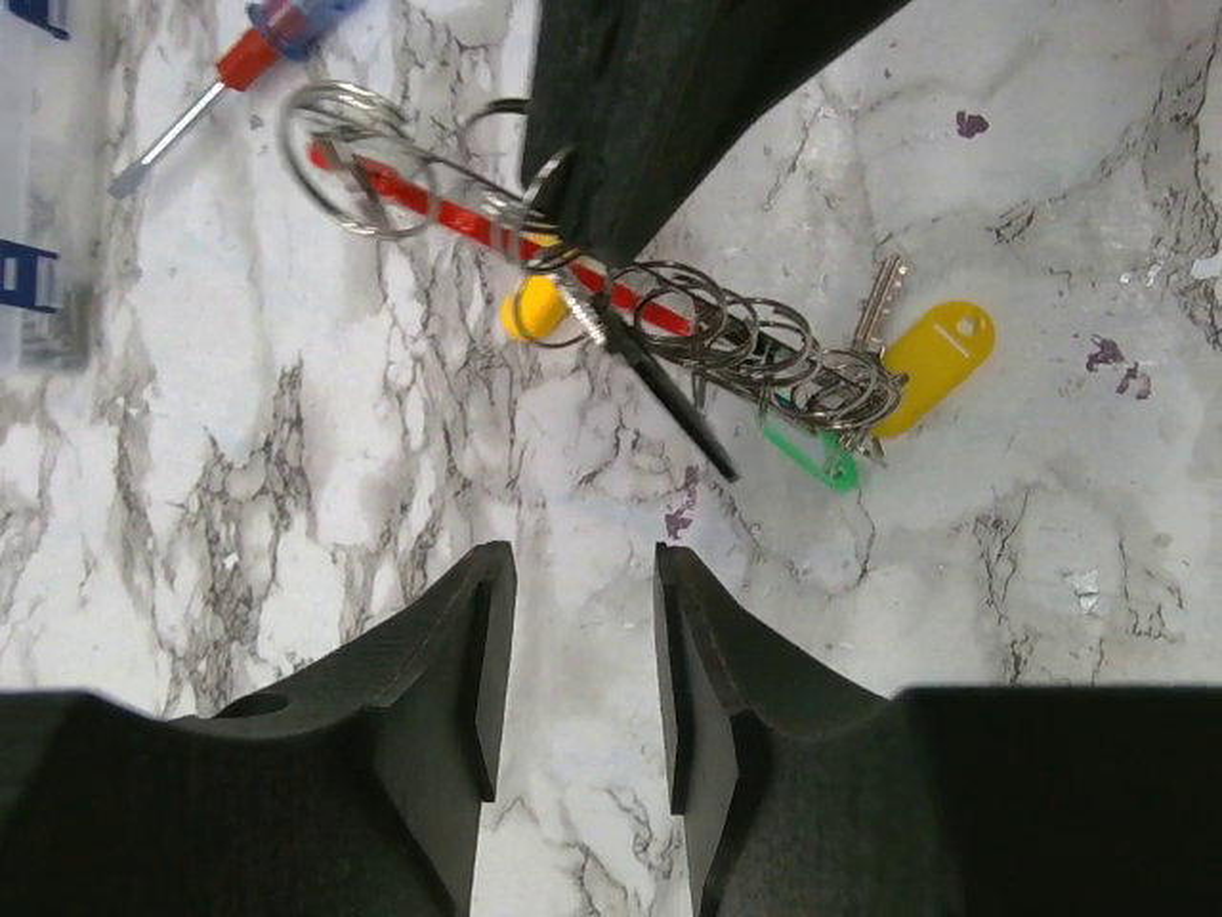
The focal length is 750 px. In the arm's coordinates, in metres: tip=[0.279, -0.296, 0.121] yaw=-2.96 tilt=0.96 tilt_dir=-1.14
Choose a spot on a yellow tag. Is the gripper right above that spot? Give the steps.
Yellow tag: at (944, 348)
Spot straight below the gripper: (706, 536)
Gap right in the picture: about 0.075 m
Gap up in the picture: about 0.057 m
Picture right, in the arm's axes = (cos(yaw), sin(yaw)) = (cos(-2.96), sin(-2.96)) = (-0.984, -0.181)
Picture up, in the arm's axes = (-sin(yaw), cos(yaw)) = (0.181, -0.984)
Move = gap right * picture right + gap up * picture up = 0.075 * (-0.984, -0.181) + 0.057 * (0.181, -0.984) = (-0.063, -0.070) m
New position = tip + move = (0.279, -0.296) + (-0.063, -0.070) = (0.216, -0.366) m
Distance to move = sqrt((-0.063)^2 + (-0.070)^2) = 0.094 m
Lined up (within 0.02 m)? 0.094 >= 0.02, so no
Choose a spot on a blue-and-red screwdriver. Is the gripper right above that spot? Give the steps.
Blue-and-red screwdriver: at (277, 42)
Spot straight below the gripper: (706, 536)
Gap right in the picture: about -0.164 m
Gap up in the picture: about 0.192 m
Picture right, in the arm's axes = (cos(yaw), sin(yaw)) = (cos(-2.96), sin(-2.96)) = (-0.984, -0.181)
Picture up, in the arm's axes = (-sin(yaw), cos(yaw)) = (0.181, -0.984)
Move = gap right * picture right + gap up * picture up = -0.164 * (-0.984, -0.181) + 0.192 * (0.181, -0.984) = (0.196, -0.159) m
New position = tip + move = (0.279, -0.296) + (0.196, -0.159) = (0.475, -0.455) m
Distance to move = sqrt(0.196^2 + (-0.159)^2) = 0.252 m
Lined up (within 0.02 m)? 0.252 >= 0.02, so no
